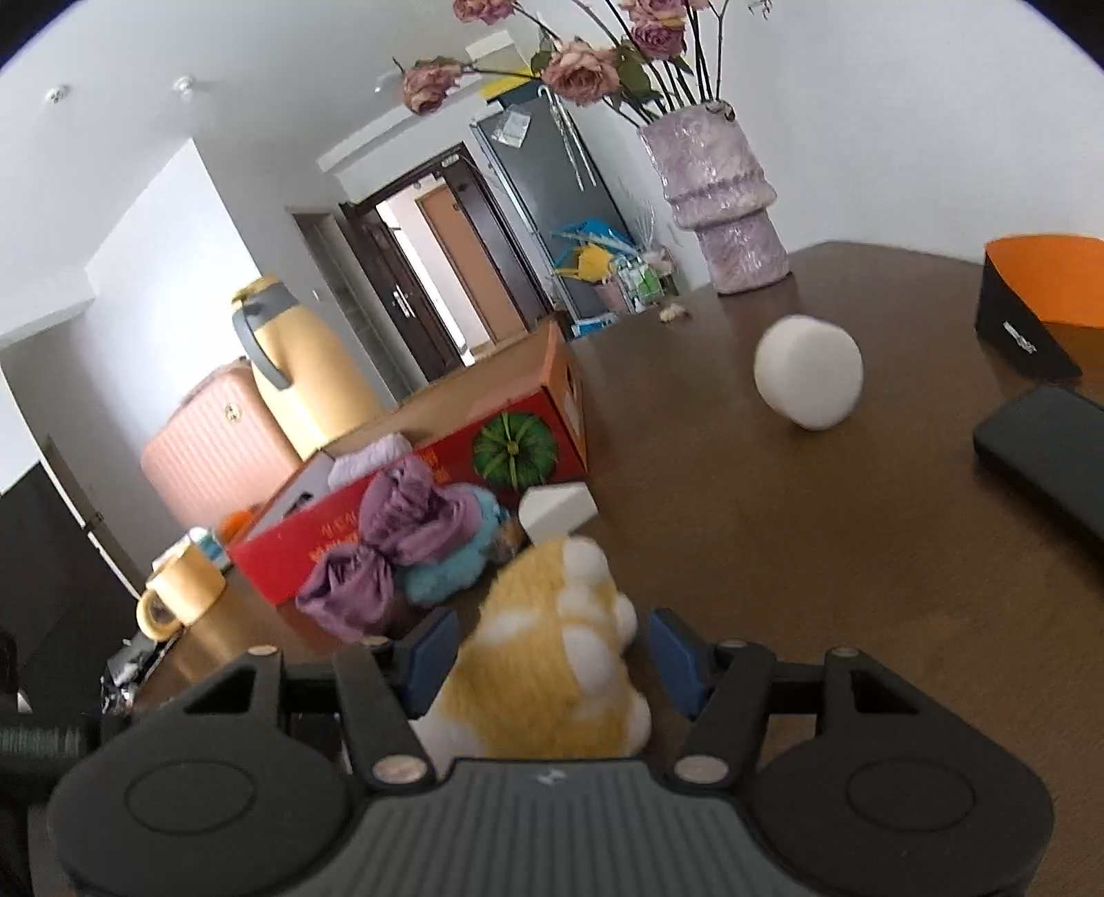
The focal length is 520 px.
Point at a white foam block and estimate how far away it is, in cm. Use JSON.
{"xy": [550, 512], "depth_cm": 29.3}
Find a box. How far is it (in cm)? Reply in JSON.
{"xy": [500, 425], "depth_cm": 33.0}
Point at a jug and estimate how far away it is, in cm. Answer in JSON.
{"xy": [312, 384], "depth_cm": 59.9}
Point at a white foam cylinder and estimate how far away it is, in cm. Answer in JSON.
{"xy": [806, 359], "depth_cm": 24.1}
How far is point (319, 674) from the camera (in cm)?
9.2
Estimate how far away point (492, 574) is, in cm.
30.0
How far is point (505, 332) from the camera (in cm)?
497.7
